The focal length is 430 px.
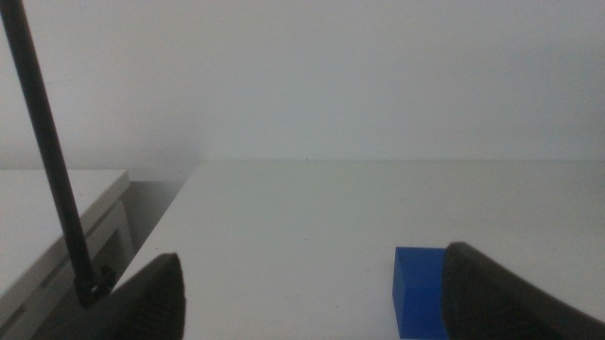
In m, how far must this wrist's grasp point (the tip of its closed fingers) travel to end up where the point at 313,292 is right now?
0.284

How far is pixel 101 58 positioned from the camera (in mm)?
615

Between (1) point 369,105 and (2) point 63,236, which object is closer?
(2) point 63,236

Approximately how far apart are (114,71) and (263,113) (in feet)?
0.726

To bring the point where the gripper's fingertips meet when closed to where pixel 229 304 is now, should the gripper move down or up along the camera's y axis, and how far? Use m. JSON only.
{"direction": "down", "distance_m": 0.089}

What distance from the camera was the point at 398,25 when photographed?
0.570 meters

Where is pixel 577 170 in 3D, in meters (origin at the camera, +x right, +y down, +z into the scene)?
(0.383, -0.003, 0.610)

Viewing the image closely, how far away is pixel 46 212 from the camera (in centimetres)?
55.4

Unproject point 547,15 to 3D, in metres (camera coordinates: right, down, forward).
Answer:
(0.310, -0.202, 0.552)

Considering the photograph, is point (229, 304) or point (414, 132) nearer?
point (229, 304)

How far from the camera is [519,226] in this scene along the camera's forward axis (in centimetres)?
48.1

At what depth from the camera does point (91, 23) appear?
0.593m

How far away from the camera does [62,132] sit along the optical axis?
673 millimetres

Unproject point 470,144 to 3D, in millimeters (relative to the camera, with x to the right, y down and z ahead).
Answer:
(243, -41, 638)

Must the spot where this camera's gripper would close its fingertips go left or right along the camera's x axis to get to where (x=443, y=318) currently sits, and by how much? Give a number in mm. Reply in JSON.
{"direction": "right", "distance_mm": 34}

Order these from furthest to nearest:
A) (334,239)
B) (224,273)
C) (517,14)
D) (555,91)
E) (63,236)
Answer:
(555,91), (517,14), (63,236), (334,239), (224,273)

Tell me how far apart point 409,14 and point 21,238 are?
1.802 ft

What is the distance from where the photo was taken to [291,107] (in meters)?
0.630

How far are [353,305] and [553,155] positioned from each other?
1.445ft

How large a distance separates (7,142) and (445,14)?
68.9 cm

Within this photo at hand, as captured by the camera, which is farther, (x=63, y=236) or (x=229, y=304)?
(x=63, y=236)

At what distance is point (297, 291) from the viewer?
1.290 feet

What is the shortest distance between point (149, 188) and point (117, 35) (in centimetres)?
24.4

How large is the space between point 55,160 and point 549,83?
24.36 inches

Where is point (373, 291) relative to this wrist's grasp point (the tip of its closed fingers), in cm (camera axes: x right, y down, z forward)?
(5.7, 8.0, 27.0)

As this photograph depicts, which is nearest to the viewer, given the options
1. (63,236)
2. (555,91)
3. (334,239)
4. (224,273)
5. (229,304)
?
(229,304)

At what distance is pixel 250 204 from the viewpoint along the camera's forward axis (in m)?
0.549
